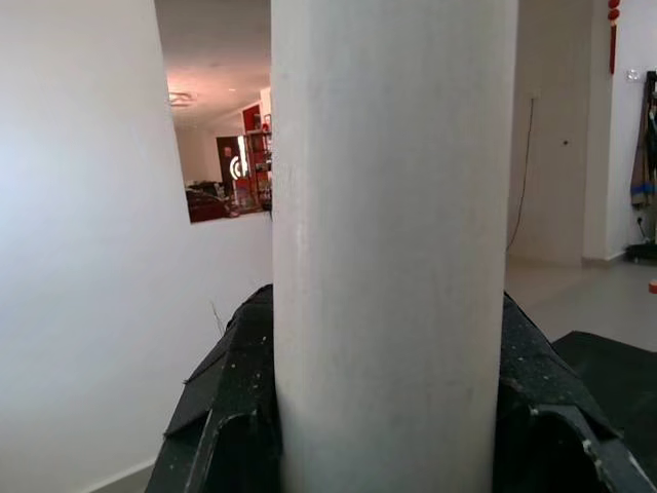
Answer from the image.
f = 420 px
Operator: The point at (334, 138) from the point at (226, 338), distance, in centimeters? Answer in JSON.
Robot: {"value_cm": 4.0}
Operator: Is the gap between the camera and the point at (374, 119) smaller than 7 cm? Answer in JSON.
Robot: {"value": true}
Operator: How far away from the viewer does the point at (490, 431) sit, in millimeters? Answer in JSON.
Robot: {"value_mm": 61}
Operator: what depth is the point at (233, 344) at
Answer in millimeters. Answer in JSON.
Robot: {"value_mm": 70}
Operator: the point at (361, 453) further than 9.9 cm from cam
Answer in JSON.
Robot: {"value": false}
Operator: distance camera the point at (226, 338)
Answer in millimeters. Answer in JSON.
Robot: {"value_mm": 73}
